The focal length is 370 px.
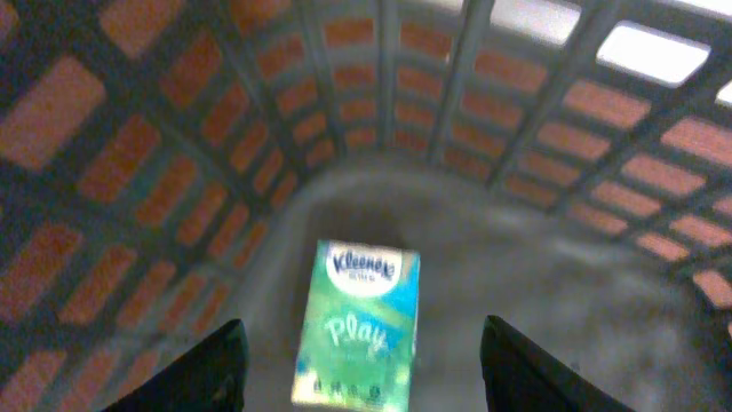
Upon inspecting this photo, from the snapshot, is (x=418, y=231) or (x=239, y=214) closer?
(x=239, y=214)

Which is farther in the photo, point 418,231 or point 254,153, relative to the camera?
point 418,231

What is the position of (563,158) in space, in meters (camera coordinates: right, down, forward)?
(0.086, -0.021, 0.161)

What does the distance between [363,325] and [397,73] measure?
0.115 m

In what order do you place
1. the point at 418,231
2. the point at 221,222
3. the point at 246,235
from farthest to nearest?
1. the point at 418,231
2. the point at 246,235
3. the point at 221,222

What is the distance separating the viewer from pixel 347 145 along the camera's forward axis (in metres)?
0.212

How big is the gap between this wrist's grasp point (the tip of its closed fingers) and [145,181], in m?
0.084

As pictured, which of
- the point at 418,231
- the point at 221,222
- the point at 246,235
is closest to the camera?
the point at 221,222

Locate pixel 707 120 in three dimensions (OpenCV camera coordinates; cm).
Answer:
(10.8, -2.7, 11.7)

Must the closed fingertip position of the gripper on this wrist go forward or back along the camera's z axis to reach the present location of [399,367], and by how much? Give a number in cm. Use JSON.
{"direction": "forward", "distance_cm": 7.0}

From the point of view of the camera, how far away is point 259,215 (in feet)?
0.612

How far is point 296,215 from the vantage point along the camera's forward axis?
0.213m

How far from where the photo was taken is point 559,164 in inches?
6.47

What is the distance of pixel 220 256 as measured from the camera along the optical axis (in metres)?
0.170

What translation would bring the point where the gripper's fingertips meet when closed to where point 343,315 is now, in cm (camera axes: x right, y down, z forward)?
(-1.0, 1.7, 7.7)

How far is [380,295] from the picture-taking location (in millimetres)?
175

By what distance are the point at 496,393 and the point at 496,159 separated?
123 mm

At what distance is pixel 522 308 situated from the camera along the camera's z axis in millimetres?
196

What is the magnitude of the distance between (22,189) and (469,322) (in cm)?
18.5

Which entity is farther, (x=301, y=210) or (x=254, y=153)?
(x=301, y=210)

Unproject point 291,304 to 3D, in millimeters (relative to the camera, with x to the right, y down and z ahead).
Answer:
(-41, 53, 202)

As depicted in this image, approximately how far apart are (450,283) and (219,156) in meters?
0.133

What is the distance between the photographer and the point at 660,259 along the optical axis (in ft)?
0.598

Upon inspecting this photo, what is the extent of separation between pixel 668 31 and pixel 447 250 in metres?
0.134

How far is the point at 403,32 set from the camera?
0.471 ft

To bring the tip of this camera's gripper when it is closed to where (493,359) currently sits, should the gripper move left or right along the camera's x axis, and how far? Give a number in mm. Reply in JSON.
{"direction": "right", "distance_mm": 31}

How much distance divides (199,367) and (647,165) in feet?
0.538
